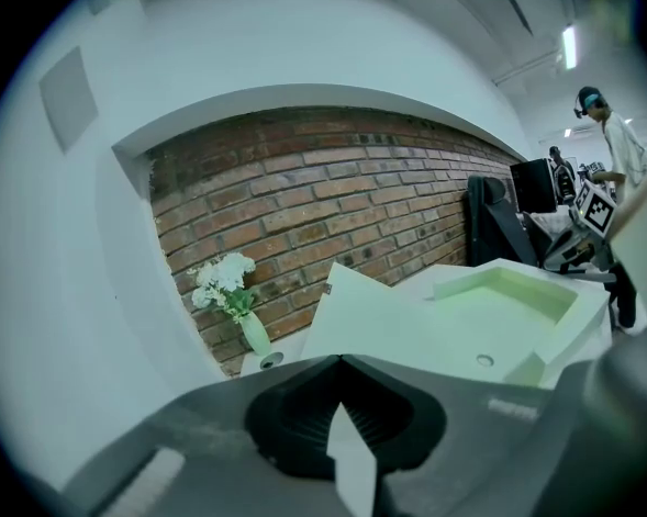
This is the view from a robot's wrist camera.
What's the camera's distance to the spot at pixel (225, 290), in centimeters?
32.8 cm

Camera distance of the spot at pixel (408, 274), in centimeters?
60.6 cm

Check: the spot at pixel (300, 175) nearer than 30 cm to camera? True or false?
false

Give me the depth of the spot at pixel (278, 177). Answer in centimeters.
46.8 cm

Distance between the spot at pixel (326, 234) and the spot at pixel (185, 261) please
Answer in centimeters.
42.0 cm

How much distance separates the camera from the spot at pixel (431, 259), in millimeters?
645 mm

